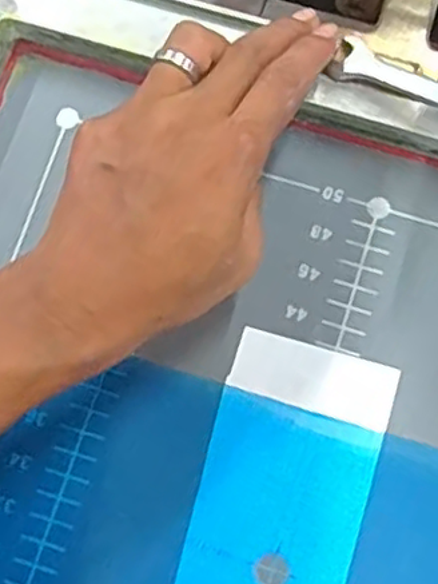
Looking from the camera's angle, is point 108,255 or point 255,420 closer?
point 108,255

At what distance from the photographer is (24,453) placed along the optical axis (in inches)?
14.06

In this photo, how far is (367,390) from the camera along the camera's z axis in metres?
0.346

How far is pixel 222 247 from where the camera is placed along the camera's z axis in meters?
0.298

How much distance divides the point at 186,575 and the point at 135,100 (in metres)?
0.202

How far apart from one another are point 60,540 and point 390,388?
0.160 metres

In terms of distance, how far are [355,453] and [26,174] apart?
20.7 centimetres

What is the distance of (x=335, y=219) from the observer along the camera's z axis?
1.185ft

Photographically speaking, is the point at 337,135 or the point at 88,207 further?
the point at 337,135

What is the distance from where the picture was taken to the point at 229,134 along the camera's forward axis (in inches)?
11.70

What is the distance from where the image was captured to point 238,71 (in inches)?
12.28

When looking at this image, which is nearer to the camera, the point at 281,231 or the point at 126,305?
the point at 126,305

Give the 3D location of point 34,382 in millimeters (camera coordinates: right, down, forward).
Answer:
(-66, 32, 284)

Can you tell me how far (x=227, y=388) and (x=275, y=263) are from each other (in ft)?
0.202

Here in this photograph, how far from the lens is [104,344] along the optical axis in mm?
293

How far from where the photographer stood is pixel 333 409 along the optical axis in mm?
348

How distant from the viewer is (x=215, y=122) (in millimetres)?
299

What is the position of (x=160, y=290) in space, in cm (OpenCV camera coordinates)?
(-2.2, -0.1, 29.6)

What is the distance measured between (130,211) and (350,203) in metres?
0.117

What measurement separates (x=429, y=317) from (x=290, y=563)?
12.5cm

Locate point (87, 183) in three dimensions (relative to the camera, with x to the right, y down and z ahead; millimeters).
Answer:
(-51, -43, 306)
